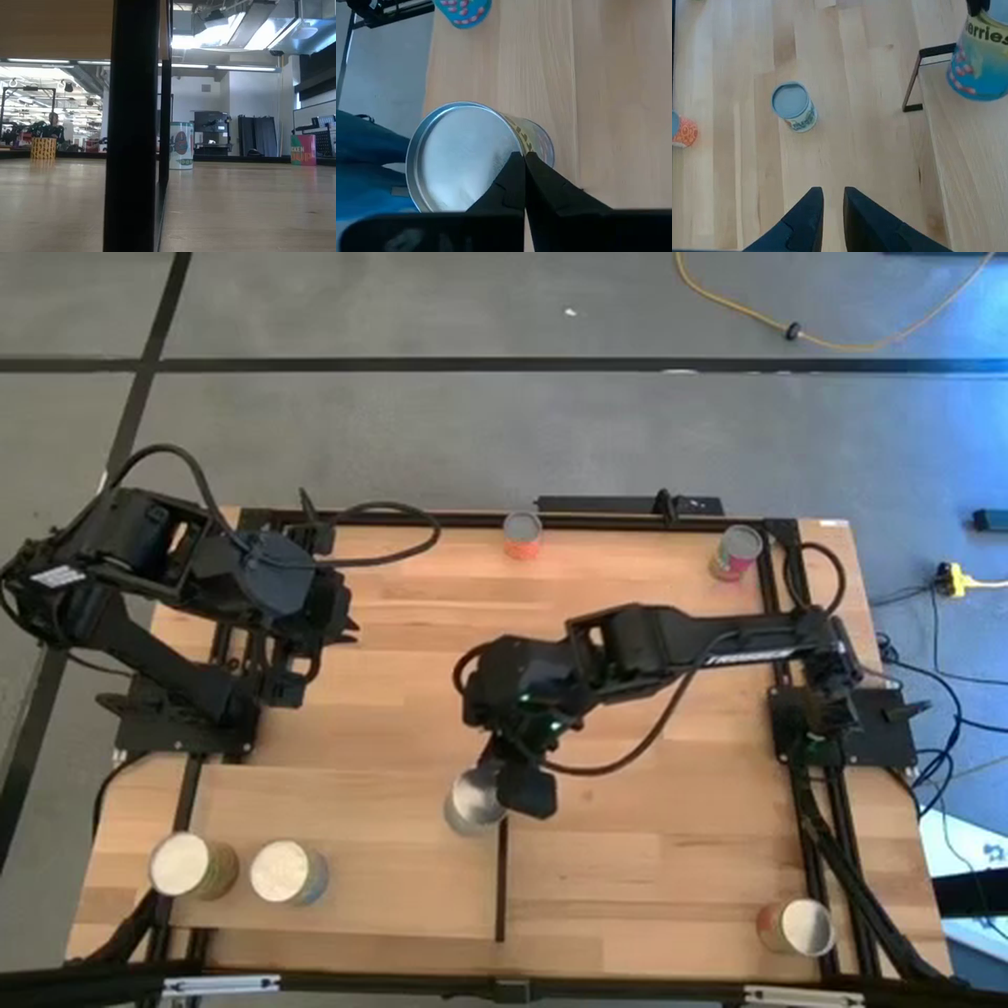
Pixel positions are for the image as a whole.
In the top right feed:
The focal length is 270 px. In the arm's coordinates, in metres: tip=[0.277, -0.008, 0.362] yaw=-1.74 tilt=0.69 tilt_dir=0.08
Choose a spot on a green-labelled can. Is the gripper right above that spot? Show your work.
Green-labelled can: pixel (792, 106)
Spot straight below the gripper: (858, 229)
Offset right in the picture ~ -0.093 m
Offset up in the picture ~ 0.192 m
Picture right, in the arm's axes = (cos(yaw), sin(yaw)) = (cos(-1.74), sin(-1.74)) = (-0.168, -0.986)
Picture up, in the arm's axes = (-sin(yaw), cos(yaw)) = (0.986, -0.168)
Move = offset right * picture right + offset up * picture up = -0.093 * (-0.168, -0.986) + 0.192 * (0.986, -0.168) = (0.205, 0.059) m
Target = tip + move = (0.277, -0.008) + (0.205, 0.059) = (0.482, 0.051) m
Distance to move = sqrt(0.205**2 + 0.059**2) = 0.213 m
Lined up (within 0.02 m)? 0.213 >= 0.02, so no
